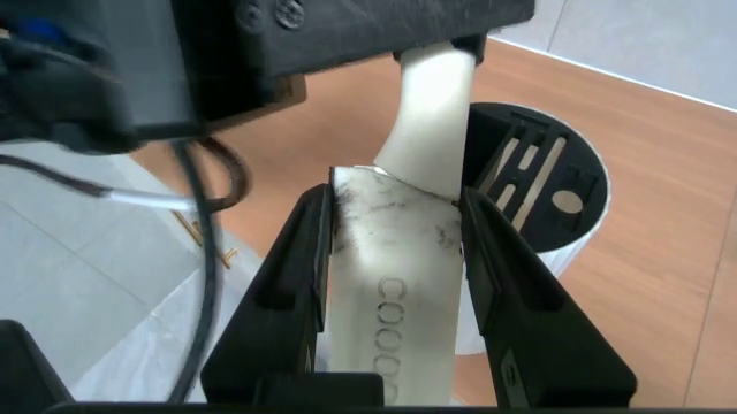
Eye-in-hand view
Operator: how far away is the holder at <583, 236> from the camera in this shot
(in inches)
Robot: 8.9 in
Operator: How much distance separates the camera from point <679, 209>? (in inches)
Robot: 17.7 in
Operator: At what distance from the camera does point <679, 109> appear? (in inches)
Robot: 21.9 in
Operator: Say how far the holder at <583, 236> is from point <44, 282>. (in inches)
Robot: 45.7 in
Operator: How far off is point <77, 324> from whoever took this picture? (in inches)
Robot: 40.6 in
